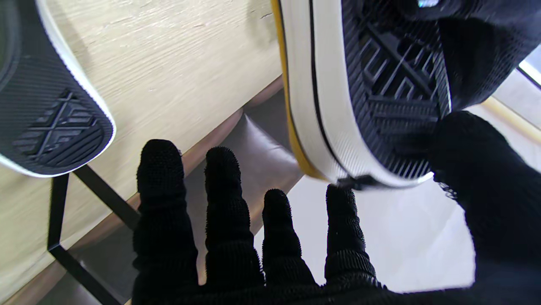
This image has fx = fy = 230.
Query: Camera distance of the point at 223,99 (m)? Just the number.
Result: 0.445
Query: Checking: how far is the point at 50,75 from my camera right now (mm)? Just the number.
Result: 116
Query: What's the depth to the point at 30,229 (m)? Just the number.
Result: 0.259
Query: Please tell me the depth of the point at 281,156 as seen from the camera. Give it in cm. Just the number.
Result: 53.3
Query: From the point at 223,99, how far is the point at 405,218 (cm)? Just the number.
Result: 47.9
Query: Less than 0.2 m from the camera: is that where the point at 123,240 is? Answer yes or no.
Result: no
